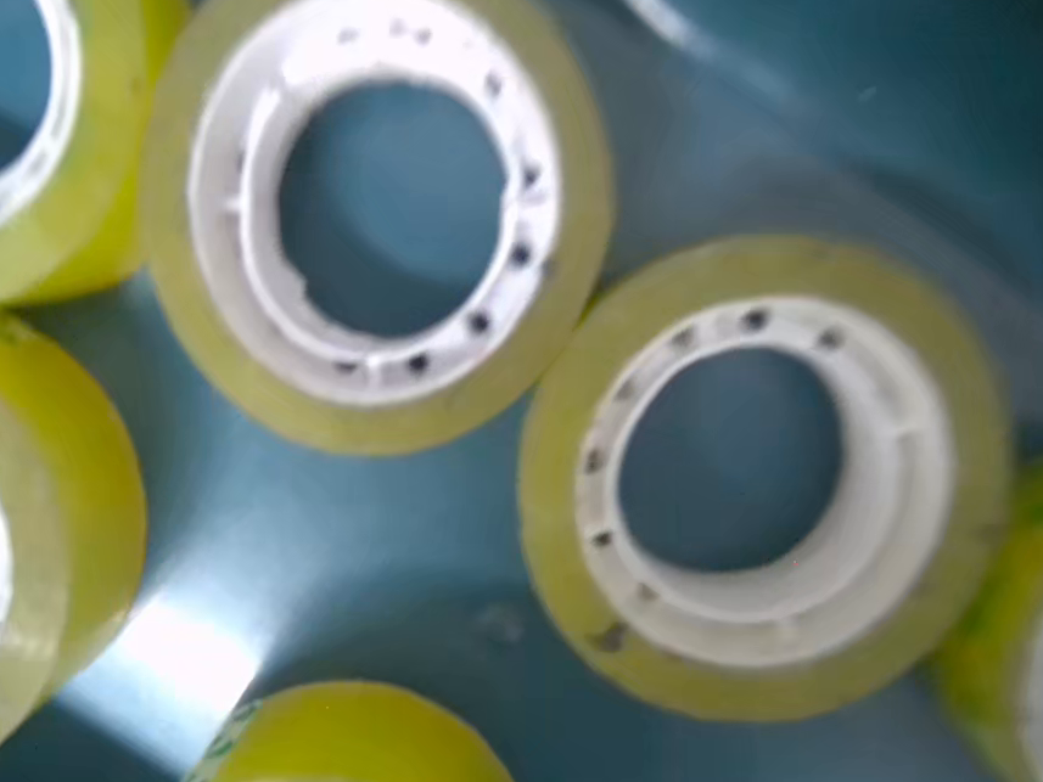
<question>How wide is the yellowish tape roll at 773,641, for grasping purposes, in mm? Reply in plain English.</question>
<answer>It measures about 47mm.</answer>
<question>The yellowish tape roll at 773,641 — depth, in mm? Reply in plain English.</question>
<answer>Estimated at 86mm.</answer>
